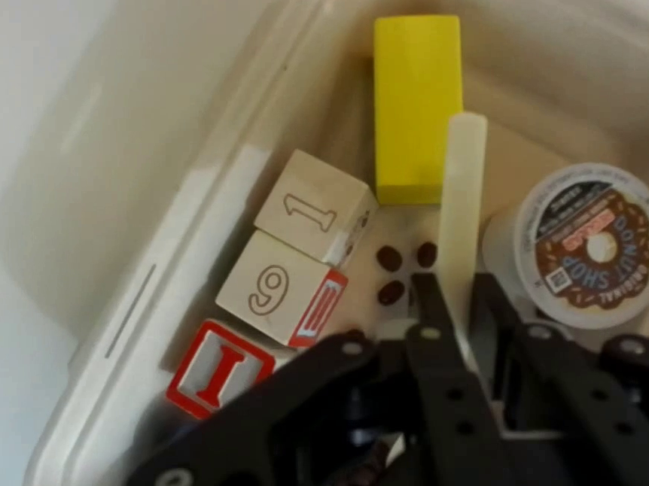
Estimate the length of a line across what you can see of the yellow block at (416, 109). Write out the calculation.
Real size: about 3.0 cm
Opposite edges: (375, 110), (462, 109)
Size in the image = sqrt((462 - 375)^2 + (110 - 109)^2) = 87 px
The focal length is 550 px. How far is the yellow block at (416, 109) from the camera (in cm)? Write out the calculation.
Depth = focal length * real size / size in the image = 550 * 3.0 / 87 = 19.0 cm
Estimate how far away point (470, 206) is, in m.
0.162
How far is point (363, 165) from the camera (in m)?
0.221
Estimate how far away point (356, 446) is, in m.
0.123
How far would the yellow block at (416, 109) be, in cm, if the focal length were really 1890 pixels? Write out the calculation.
Depth = focal length * real size / size in the image = 1890 * 3.0 / 87 = 65.2 cm
